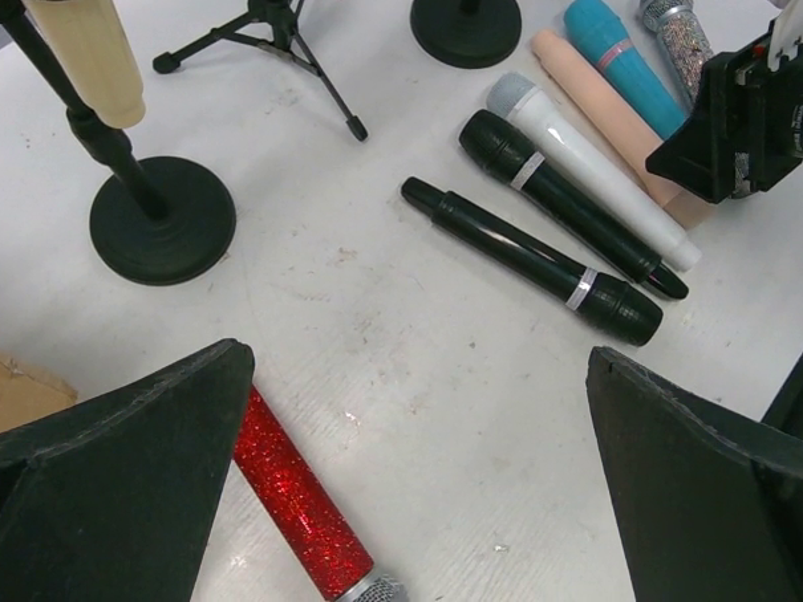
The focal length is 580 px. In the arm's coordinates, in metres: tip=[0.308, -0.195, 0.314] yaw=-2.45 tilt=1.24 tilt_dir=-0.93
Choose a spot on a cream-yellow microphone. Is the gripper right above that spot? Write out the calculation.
Cream-yellow microphone: at (77, 21)
Spot straight below the gripper: (378, 449)
Gap right in the image ≈ -0.137 m
Gap up in the image ≈ 0.146 m
Image right, in the arm's axes = (cos(yaw), sin(yaw)) = (cos(-2.45), sin(-2.45)) = (-0.770, -0.638)
Image up, in the arm's axes = (-sin(yaw), cos(yaw)) = (0.638, -0.770)
Move = gap right * image right + gap up * image up = -0.137 * (-0.770, -0.638) + 0.146 * (0.638, -0.770) = (0.199, -0.025) m
New position = tip + move = (0.308, -0.195) + (0.199, -0.025) = (0.507, -0.220) m
Length of the move = sqrt(0.199^2 + (-0.025)^2) = 0.201 m
Lined up (within 0.02 m)? 0.201 >= 0.02, so no
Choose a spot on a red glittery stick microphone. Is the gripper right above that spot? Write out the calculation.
Red glittery stick microphone: at (296, 501)
Spot straight below the gripper: (378, 449)
Gap right in the image ≈ -0.054 m
Gap up in the image ≈ -0.038 m
Image right, in the arm's axes = (cos(yaw), sin(yaw)) = (cos(-2.45), sin(-2.45)) = (-0.770, -0.638)
Image up, in the arm's axes = (-sin(yaw), cos(yaw)) = (0.638, -0.770)
Move = gap right * image right + gap up * image up = -0.054 * (-0.770, -0.638) + (-0.038) * (0.638, -0.770) = (0.017, 0.064) m
New position = tip + move = (0.308, -0.195) + (0.017, 0.064) = (0.325, -0.131) m
Length of the move = sqrt(0.017^2 + 0.064^2) = 0.066 m
Lined up (within 0.02 m)? 0.066 >= 0.02, so no
